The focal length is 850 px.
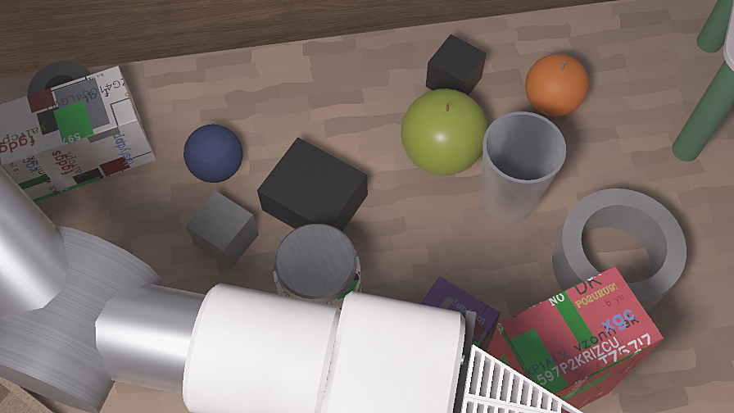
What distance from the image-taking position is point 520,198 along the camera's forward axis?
2.471 feet

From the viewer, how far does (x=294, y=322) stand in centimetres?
41.8

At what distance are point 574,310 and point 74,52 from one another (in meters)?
1.361

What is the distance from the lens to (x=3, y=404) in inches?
29.16

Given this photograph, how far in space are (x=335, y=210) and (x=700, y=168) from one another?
36.9 centimetres

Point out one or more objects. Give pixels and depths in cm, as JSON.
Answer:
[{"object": "box", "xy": [312, 188], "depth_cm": 78.7}, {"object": "cube", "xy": [223, 229], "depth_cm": 76.9}]

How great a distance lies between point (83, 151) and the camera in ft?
2.602

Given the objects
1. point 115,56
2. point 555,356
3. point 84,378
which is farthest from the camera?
point 115,56

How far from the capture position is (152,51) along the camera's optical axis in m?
1.690

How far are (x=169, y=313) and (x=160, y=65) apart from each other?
0.537m

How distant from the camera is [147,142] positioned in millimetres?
822

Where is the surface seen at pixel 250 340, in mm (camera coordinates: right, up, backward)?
(-57, -65, -410)

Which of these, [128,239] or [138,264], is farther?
[128,239]

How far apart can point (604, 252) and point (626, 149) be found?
4.68 inches

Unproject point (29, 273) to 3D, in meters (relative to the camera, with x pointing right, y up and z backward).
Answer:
(-0.163, -0.032, -0.408)

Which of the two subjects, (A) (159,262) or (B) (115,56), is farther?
(B) (115,56)

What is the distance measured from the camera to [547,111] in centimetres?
84.4

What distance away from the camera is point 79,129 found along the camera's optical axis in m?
0.780
